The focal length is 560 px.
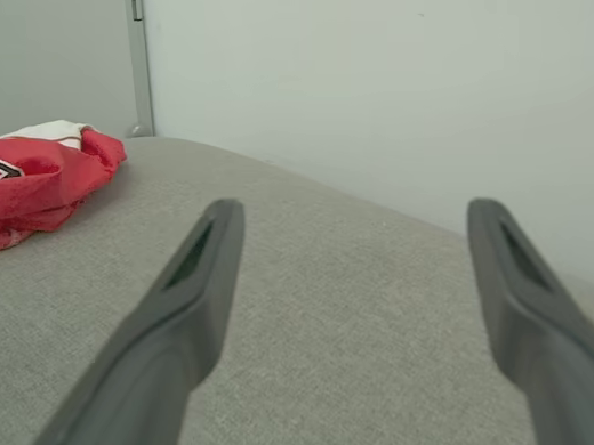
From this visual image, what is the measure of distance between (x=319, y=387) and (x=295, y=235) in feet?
0.552

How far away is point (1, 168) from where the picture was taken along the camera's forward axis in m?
0.425

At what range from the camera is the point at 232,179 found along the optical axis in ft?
1.852

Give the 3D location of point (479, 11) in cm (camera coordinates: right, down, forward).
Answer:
(19.5, -22.7, 56.9)

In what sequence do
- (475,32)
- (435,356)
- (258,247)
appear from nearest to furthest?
1. (435,356)
2. (258,247)
3. (475,32)

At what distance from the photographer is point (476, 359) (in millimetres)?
323

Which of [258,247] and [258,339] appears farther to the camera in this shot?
[258,247]

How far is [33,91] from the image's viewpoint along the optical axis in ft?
2.863

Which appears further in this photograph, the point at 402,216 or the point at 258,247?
the point at 402,216

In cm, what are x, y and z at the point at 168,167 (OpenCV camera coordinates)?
(-13.2, -5.8, 58.5)

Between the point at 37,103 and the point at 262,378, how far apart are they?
2.424 ft

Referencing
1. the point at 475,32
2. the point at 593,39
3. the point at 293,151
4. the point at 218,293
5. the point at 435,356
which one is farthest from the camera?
the point at 293,151

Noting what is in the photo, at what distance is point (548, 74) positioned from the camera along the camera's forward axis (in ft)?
1.773

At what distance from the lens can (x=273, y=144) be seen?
33.29 inches

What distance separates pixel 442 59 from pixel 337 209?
0.239 metres

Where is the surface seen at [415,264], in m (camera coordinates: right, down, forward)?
(0.091, 0.031, 0.423)

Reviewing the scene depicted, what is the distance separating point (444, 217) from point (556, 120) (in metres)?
0.183

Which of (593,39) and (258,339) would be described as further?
(593,39)

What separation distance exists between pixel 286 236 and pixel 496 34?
32.5 centimetres

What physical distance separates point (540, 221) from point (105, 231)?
0.442m

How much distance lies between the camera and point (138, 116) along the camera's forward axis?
102.3 cm

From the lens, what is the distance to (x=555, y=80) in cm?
53.7

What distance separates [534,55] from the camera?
54.4 centimetres
